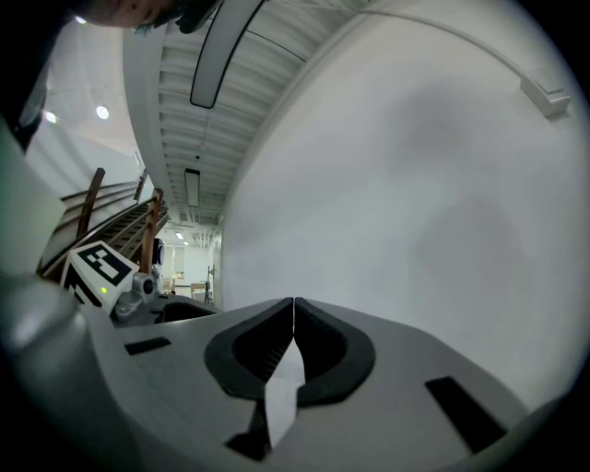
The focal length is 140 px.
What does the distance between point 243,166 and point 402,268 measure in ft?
5.668

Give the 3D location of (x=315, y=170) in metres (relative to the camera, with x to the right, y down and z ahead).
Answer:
(0.069, -0.224, 0.456)

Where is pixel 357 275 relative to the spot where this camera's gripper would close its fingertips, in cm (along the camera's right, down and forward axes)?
(15.2, 4.4, 20.1)

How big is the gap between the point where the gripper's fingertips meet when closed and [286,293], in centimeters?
48.0

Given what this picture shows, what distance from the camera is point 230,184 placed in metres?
2.296

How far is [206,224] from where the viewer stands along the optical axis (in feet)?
12.060

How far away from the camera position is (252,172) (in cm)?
113.1

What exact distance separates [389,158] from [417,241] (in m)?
0.189

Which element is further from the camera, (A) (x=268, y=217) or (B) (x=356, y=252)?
(A) (x=268, y=217)

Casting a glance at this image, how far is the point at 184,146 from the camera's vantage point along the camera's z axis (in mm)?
1294

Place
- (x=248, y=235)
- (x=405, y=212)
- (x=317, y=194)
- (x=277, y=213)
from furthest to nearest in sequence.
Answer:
(x=248, y=235)
(x=277, y=213)
(x=317, y=194)
(x=405, y=212)

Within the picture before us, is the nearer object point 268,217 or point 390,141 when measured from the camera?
point 390,141

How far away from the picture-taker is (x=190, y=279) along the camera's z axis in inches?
181.68

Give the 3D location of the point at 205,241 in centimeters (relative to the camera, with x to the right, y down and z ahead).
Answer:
(-351.3, 29.4, 483.7)

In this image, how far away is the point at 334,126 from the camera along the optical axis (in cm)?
39.3

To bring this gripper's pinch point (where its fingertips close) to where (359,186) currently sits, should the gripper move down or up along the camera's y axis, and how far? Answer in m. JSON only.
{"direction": "up", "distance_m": 0.171}

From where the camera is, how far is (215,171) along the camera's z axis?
6.213 ft

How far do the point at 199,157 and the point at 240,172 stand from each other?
2.212 feet

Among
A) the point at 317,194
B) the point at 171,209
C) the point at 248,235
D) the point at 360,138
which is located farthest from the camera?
the point at 171,209

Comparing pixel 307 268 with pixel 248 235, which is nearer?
pixel 307 268

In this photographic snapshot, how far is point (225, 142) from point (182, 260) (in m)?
5.609

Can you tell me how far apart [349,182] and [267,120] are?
45.52 inches

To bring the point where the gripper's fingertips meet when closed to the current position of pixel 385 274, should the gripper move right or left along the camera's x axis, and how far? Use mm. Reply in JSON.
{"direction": "right", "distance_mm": 193}

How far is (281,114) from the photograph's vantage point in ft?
2.524

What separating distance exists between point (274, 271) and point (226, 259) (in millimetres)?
1440

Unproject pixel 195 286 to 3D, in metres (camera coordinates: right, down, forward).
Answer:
(-3.396, 1.762, 3.982)

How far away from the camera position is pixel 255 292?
823 mm
